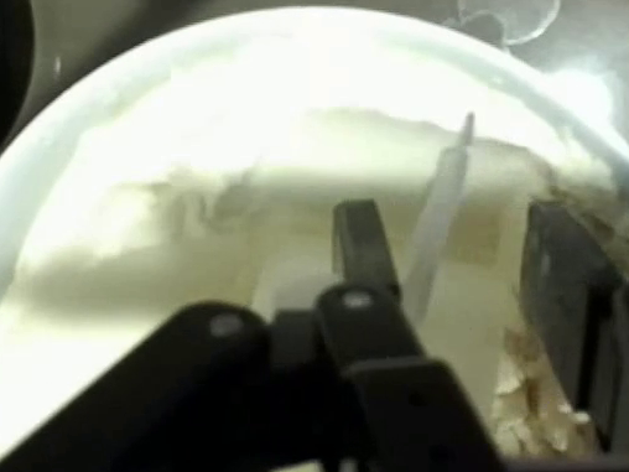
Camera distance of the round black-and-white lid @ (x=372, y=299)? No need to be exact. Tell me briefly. I don't see a round black-and-white lid.
